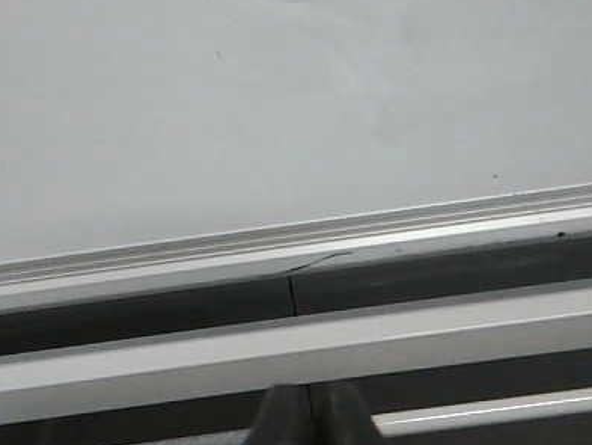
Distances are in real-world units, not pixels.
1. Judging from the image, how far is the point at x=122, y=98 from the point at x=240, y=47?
~3.8 centimeters
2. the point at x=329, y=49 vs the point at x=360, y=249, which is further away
the point at x=360, y=249
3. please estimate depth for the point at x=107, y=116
~22.2 centimeters
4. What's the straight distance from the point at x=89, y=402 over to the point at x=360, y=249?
~11.3 centimeters
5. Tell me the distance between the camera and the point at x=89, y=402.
~26.9 centimeters
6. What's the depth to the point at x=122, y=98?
~21.9 centimeters
